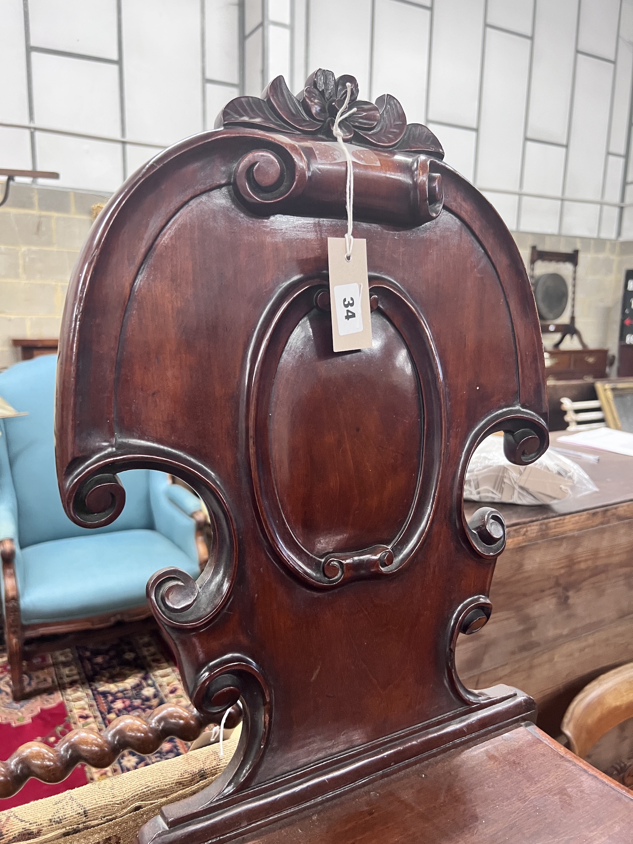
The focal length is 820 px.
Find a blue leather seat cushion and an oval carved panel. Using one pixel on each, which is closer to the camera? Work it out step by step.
Blue leather seat cushion: pixel (93, 573), depth ≈ 208.0 cm
Oval carved panel: pixel (345, 436), depth ≈ 74.1 cm
Compare the depths: 74.1 < 208.0
Closer to the camera: oval carved panel
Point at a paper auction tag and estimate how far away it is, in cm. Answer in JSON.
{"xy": [349, 295], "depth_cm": 70.4}
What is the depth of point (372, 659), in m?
0.786
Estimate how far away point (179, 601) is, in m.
0.674
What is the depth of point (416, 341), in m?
0.765
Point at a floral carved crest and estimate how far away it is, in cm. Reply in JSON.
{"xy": [324, 112], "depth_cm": 70.2}
